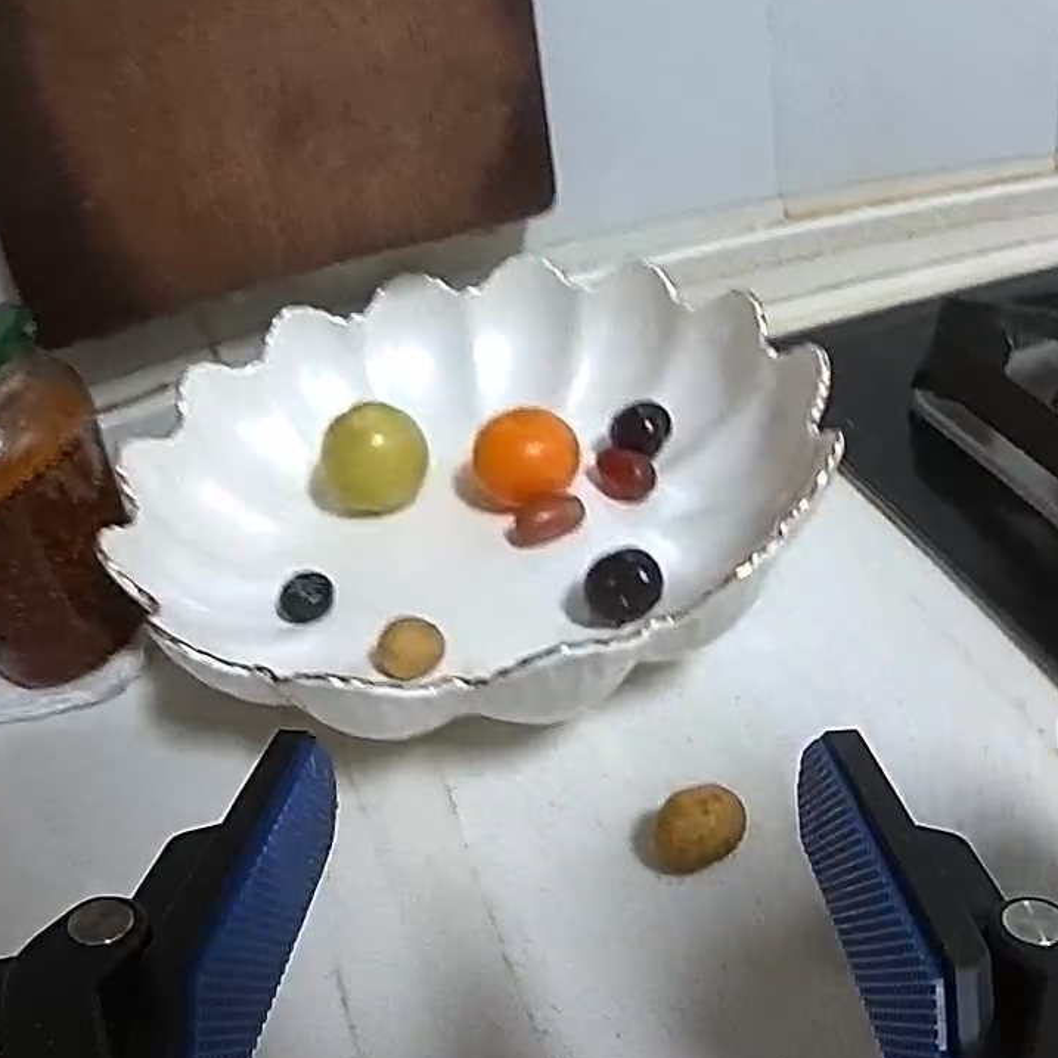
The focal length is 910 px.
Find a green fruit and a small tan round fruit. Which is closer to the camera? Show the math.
Green fruit: at (374, 450), depth: about 37.7 cm
Small tan round fruit: at (703, 824), depth: about 24.2 cm
Compare the depths: 24.2 < 37.7
Closer to the camera: small tan round fruit
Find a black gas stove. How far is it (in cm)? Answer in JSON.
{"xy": [1055, 431], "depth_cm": 32.7}
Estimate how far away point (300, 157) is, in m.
0.379
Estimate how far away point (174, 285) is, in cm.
39.0
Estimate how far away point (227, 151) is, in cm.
36.6
